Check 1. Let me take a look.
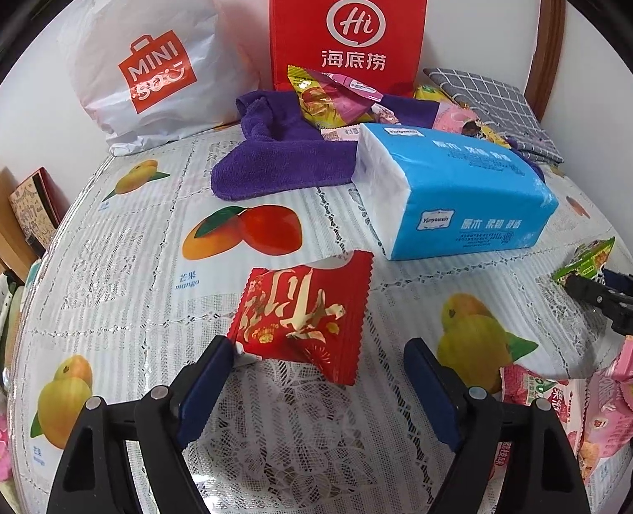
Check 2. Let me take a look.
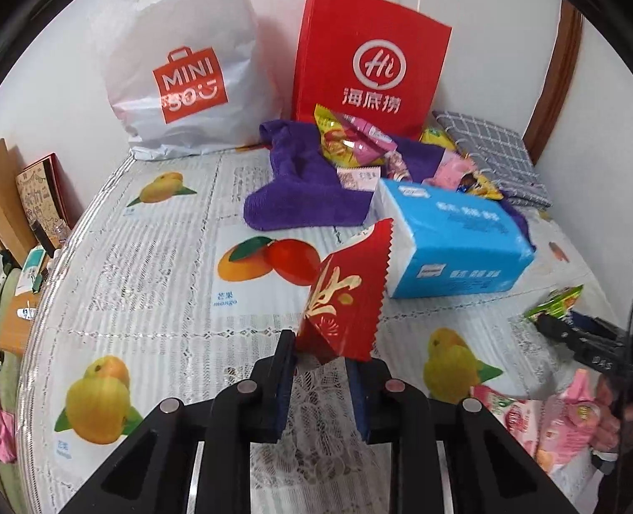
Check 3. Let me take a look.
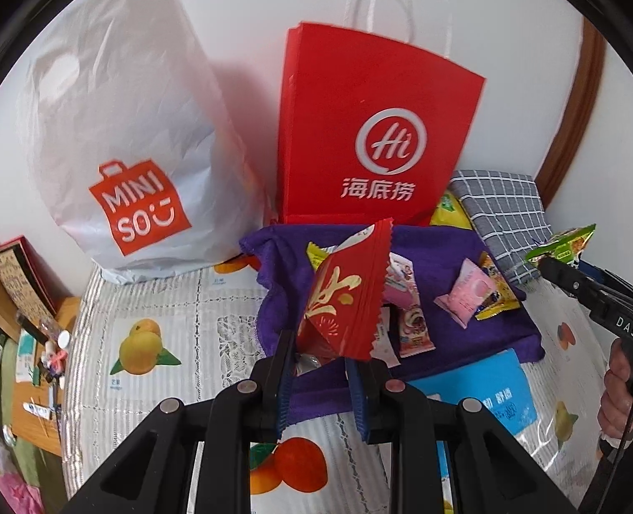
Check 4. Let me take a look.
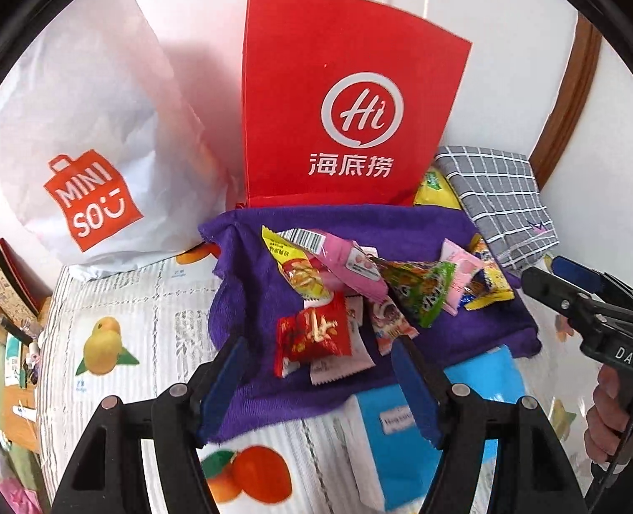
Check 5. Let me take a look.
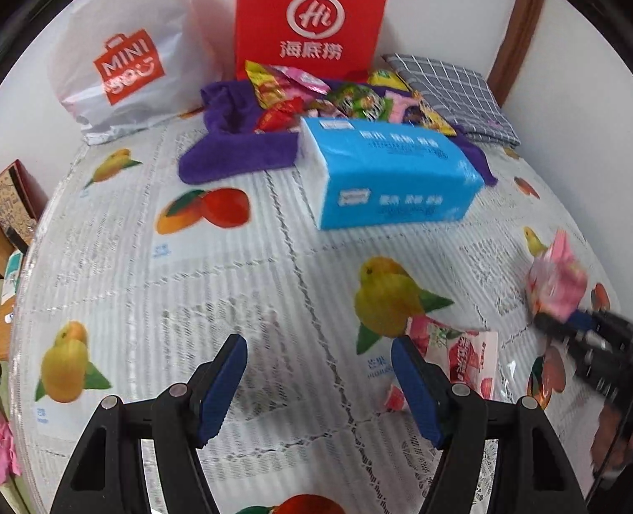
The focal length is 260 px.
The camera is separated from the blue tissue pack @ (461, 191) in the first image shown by 12 centimetres.
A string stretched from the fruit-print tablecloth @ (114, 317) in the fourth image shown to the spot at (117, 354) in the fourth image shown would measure 4 centimetres.
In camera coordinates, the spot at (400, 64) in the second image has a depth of 29 centimetres.
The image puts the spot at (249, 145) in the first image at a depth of 18 centimetres.
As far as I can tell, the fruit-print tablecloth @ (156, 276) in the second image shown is 17 centimetres from the camera.
